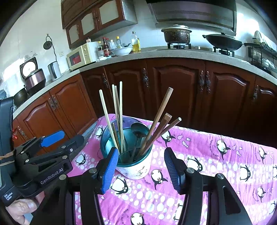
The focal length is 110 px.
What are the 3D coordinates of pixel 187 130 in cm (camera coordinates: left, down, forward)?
(-15.3, 2.4, 31.8)

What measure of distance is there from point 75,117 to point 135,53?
91.2 centimetres

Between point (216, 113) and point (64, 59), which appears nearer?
point (216, 113)

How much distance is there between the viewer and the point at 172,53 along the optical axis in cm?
52.4

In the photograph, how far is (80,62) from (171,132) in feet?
4.626

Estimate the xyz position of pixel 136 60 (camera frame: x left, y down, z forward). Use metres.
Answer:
(0.020, -0.445, 0.671)

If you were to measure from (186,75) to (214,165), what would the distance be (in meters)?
0.564

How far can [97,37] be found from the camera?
3.575 feet

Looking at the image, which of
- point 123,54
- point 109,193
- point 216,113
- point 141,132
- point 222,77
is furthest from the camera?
point 123,54

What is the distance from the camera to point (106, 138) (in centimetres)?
25.6

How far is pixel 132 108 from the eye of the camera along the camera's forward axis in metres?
0.994

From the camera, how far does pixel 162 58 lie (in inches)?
23.08

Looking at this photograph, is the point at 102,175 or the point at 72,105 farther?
the point at 72,105

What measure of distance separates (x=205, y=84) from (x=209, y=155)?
509 mm

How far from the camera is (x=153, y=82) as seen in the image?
73.6 centimetres

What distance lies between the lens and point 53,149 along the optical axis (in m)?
0.835

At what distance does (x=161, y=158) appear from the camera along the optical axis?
1.039 feet

